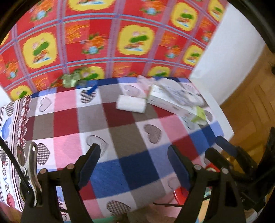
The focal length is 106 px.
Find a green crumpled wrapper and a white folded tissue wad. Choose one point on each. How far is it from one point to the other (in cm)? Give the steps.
Green crumpled wrapper: at (71, 79), depth ≈ 28.1 cm
White folded tissue wad: at (131, 103), depth ≈ 29.1 cm
Gap in the image plane ≈ 20.9 cm
Depth gap = 29.1 - 28.1 = 1.0 cm
Straight-line distance = √(gap in the image plane² + depth gap²) = √(20.9² + 1.0²) = 20.9 cm
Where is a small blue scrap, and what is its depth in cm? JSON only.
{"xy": [92, 90], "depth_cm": 31.0}
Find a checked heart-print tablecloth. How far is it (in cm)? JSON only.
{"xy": [120, 133], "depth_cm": 25.4}
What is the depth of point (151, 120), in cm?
29.4
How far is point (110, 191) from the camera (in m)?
0.175
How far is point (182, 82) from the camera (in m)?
0.451
